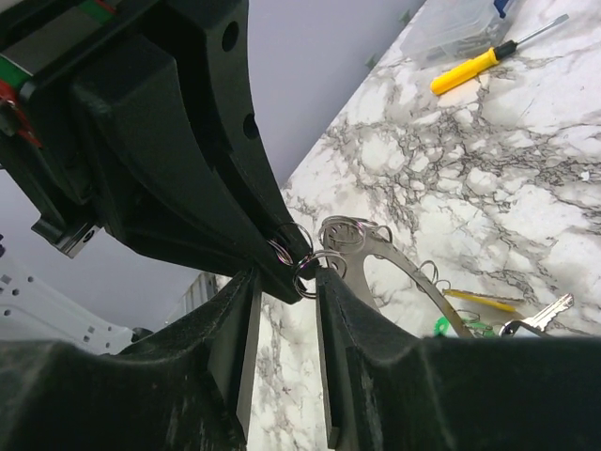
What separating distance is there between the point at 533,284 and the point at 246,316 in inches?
9.17

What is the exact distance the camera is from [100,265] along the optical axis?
718 mm

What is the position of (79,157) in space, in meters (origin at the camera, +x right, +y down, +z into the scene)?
(-0.056, -0.018, 0.092)

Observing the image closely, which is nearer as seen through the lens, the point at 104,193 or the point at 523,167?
the point at 104,193

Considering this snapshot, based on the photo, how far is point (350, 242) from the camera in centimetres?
18.7

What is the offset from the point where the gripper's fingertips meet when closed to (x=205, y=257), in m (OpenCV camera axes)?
(-0.036, -0.007, 0.008)

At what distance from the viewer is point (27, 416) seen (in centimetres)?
3.0

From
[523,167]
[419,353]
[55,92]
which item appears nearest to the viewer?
[419,353]

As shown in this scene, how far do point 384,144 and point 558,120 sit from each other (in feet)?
0.72

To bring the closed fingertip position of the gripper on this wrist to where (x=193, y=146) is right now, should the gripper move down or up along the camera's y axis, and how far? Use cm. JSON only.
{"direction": "up", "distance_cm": 4.2}

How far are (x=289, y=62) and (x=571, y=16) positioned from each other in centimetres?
43.6

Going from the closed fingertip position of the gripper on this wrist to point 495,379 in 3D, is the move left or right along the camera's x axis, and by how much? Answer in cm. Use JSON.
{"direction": "right", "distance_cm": 2.2}

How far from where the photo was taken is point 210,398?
68 millimetres

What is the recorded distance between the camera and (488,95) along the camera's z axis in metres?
0.39

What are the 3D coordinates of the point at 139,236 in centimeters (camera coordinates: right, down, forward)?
(-6.7, 0.3, 15.1)

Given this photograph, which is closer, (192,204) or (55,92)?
(55,92)

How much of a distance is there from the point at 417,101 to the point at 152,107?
47.3 cm

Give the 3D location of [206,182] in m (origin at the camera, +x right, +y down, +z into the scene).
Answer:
(-0.029, -0.014, 0.112)

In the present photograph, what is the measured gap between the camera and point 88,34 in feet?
0.24

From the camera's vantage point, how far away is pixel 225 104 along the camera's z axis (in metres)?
0.11

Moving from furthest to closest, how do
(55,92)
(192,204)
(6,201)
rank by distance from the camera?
(6,201) > (192,204) > (55,92)

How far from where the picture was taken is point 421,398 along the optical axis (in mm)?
30

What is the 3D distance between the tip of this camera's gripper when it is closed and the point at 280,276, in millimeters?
4

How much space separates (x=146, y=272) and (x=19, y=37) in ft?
2.43

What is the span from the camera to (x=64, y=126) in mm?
80

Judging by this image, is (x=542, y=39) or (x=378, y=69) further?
(x=378, y=69)

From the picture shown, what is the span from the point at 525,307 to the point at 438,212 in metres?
0.13
